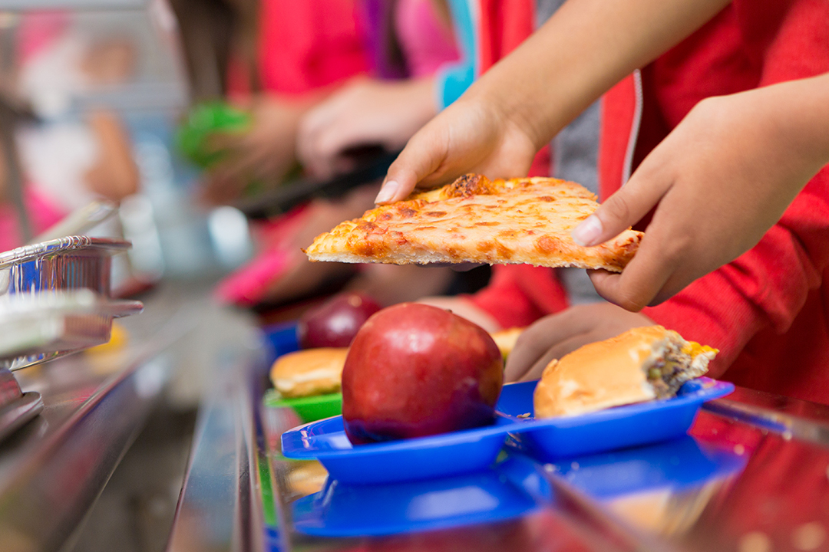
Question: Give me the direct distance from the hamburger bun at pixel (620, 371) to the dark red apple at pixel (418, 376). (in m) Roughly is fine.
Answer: 0.09 meters

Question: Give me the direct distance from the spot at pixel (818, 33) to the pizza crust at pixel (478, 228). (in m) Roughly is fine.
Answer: 0.29 meters

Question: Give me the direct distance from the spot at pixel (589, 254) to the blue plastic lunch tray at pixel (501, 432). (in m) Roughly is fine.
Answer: 0.12 meters

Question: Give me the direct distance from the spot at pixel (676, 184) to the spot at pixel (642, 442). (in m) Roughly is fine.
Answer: 0.14 meters

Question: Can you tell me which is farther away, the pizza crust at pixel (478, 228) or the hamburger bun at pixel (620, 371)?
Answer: The pizza crust

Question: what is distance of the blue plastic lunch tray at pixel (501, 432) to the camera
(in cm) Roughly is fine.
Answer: 31 centimeters

